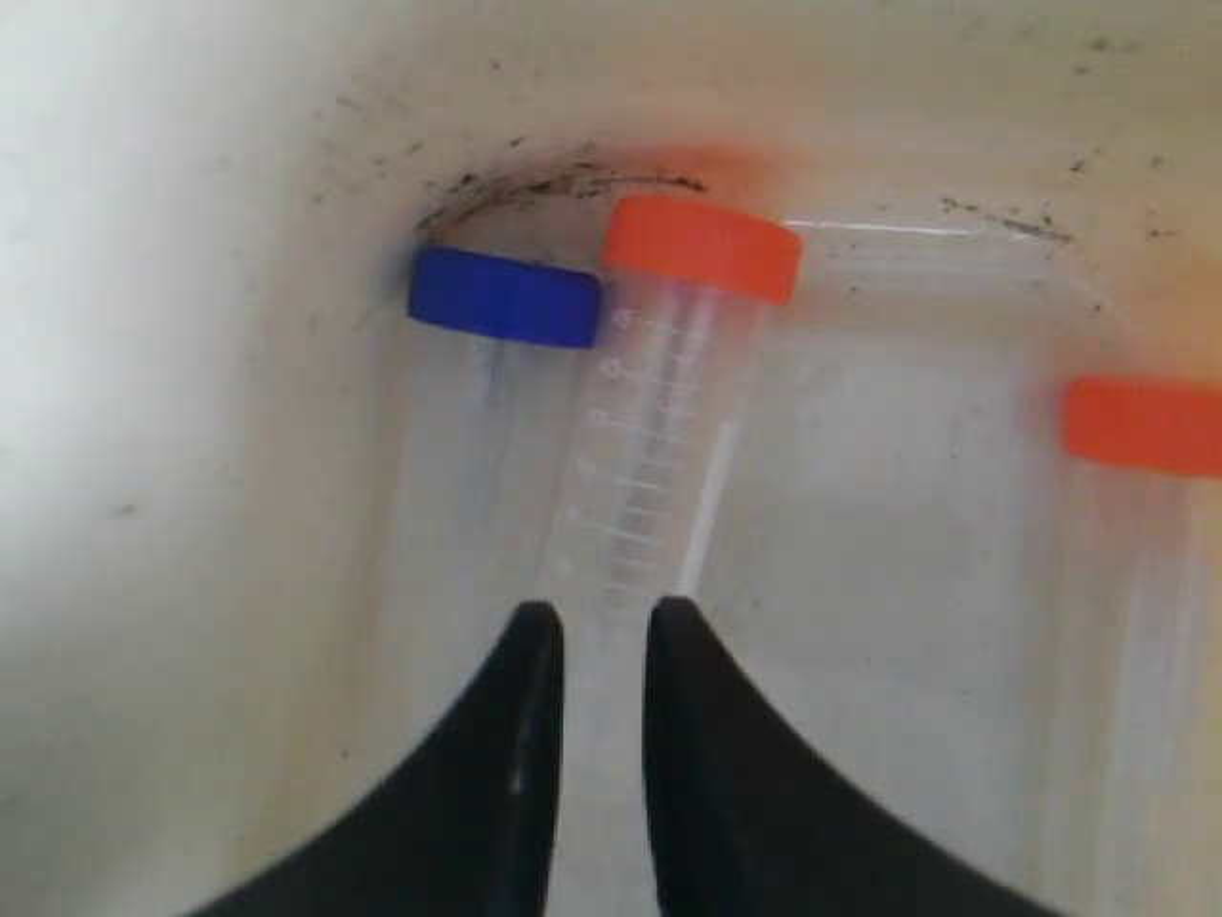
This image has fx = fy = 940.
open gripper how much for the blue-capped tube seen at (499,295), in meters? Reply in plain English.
For the blue-capped tube seen at (499,295), the width is 0.033 m.
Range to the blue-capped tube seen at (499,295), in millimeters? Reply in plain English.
The camera sees the blue-capped tube seen at (499,295) at a depth of 165 mm.
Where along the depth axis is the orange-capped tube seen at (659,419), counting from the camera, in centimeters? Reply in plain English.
From where the picture was taken, the orange-capped tube seen at (659,419) is about 17.9 cm away.
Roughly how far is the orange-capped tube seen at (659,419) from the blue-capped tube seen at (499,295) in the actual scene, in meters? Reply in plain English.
The straight-line distance between the orange-capped tube seen at (659,419) and the blue-capped tube seen at (499,295) is 0.039 m.
